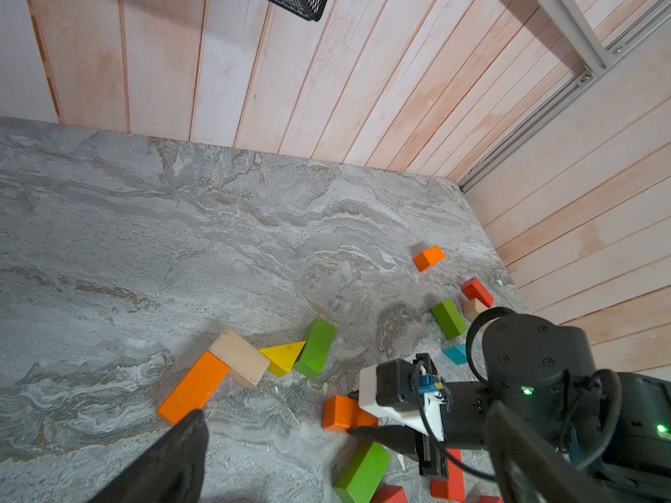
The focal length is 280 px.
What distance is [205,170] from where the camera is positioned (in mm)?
413

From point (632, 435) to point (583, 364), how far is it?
0.189 feet

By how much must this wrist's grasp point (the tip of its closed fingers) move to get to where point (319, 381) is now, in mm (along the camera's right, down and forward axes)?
(-23, 97, 250)

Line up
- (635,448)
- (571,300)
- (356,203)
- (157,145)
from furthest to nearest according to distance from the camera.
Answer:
(571,300), (356,203), (157,145), (635,448)

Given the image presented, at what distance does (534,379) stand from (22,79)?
533 millimetres

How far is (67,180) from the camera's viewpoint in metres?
0.32

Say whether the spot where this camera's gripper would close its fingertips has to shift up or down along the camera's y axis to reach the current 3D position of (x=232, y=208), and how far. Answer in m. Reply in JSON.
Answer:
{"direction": "up", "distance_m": 0.109}

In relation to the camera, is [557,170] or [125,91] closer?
[125,91]

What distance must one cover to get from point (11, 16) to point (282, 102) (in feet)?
0.88

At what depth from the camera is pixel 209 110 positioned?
1.318 ft

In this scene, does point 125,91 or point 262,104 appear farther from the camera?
point 262,104

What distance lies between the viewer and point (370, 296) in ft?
1.47

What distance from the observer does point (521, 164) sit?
0.74 meters

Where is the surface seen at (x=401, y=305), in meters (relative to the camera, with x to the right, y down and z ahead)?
(0.113, 0.086, 0.472)

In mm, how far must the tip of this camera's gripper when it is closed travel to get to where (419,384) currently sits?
149

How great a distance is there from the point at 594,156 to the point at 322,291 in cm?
69.5

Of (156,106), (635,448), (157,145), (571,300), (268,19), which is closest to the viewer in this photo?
(635,448)

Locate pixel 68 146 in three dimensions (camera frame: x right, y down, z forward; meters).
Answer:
(-0.308, -0.113, 0.339)

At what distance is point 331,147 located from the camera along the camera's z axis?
1.777 ft

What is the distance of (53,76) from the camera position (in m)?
0.31

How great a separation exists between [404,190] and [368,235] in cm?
19.6

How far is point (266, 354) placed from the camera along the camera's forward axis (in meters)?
0.30

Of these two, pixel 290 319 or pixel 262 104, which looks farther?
pixel 262 104

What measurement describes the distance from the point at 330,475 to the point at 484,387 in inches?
7.30

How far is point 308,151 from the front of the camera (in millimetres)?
527

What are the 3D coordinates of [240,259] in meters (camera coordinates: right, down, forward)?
(-0.124, 0.010, 0.372)

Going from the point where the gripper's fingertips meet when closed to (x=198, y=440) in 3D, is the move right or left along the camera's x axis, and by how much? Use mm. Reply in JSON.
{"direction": "left", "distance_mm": 47}
